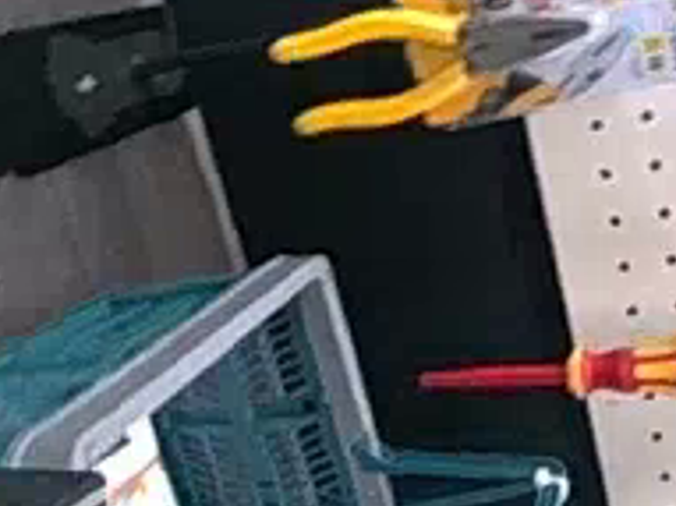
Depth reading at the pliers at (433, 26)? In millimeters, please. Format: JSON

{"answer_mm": 355}

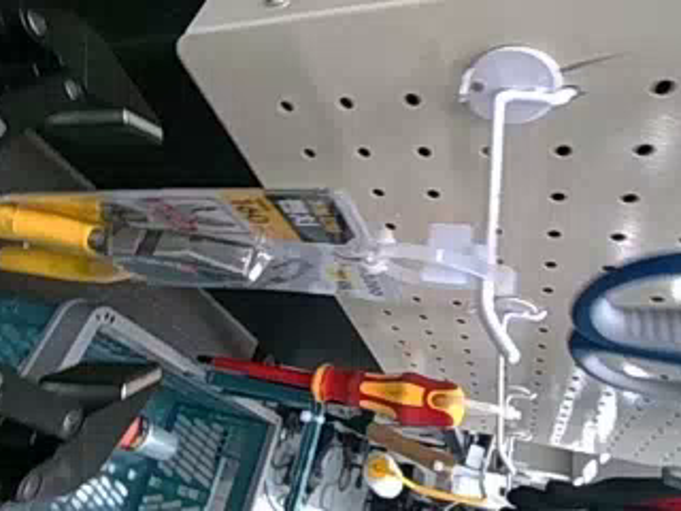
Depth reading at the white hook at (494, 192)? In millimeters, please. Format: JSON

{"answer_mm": 143}

